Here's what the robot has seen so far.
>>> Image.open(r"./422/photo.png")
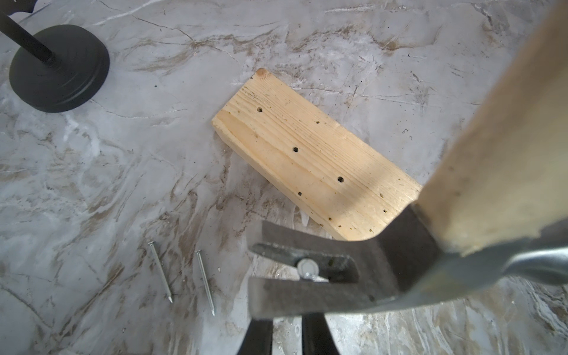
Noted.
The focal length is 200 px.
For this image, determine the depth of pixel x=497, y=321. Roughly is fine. roughly 18 cm
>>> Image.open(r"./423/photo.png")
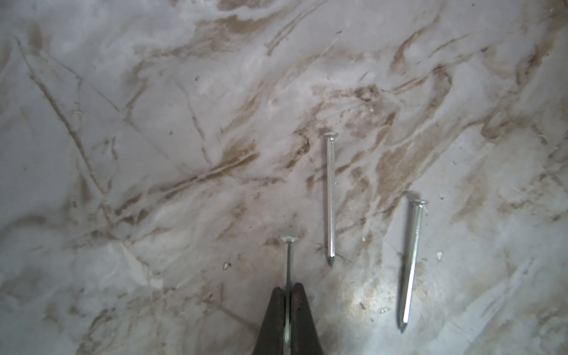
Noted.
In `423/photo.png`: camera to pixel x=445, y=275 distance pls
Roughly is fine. roughly 10 cm
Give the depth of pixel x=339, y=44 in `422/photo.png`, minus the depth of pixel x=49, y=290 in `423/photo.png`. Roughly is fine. 15 cm
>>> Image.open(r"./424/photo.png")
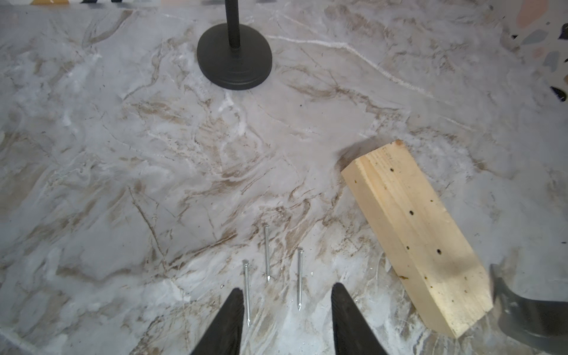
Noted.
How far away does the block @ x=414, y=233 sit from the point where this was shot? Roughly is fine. roughly 22 cm
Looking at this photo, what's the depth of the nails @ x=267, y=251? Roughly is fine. roughly 23 cm
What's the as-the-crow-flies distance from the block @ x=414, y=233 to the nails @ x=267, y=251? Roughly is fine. roughly 17 cm
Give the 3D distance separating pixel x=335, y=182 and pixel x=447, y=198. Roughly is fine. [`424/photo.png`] roughly 17 cm
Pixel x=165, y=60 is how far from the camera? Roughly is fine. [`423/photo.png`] roughly 10 cm
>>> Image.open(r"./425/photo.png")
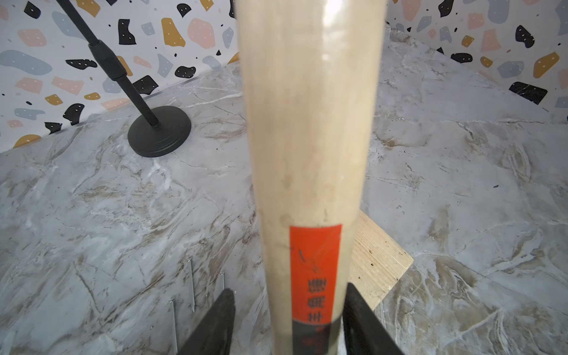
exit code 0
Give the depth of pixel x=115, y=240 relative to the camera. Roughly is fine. roughly 29 cm
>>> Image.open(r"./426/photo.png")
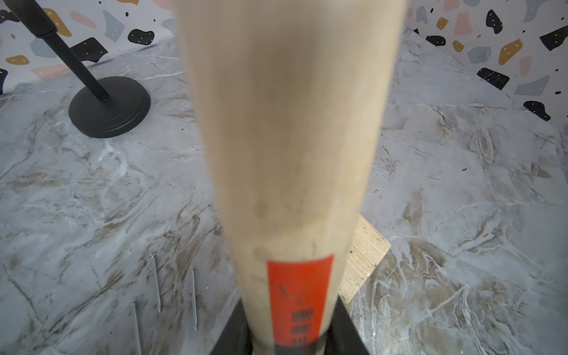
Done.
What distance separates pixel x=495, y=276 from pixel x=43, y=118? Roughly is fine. roughly 67 cm
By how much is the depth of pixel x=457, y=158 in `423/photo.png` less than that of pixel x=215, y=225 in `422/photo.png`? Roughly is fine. 11 cm
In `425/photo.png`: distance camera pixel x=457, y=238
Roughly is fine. roughly 26 cm
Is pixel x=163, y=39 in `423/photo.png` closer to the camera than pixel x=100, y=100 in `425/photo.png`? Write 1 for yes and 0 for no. 1
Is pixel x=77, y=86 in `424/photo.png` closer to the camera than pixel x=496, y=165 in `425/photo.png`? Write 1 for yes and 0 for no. 1
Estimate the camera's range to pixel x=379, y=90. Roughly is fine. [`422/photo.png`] roughly 24 cm
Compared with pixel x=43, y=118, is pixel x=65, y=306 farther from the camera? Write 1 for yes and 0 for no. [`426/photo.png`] 0
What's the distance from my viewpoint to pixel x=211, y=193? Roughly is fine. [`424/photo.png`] roughly 25 cm
